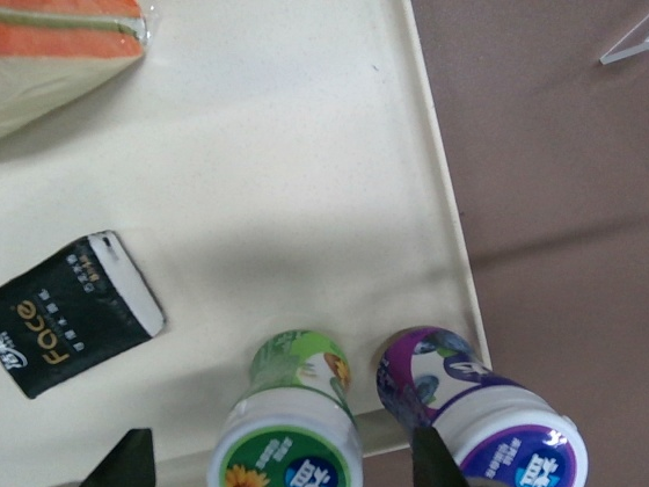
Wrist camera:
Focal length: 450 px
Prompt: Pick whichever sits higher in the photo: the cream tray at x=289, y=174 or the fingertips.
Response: The cream tray at x=289, y=174 is higher in the photo.

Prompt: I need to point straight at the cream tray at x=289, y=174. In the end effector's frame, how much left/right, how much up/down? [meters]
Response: You'd move 0.003 meters to the left and 0.095 meters up.

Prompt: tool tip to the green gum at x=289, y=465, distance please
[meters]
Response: The green gum at x=289, y=465 is 0.011 meters away.

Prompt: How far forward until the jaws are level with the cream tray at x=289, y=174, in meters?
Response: Still 0.068 meters.

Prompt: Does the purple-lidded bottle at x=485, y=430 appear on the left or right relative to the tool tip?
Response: Right.

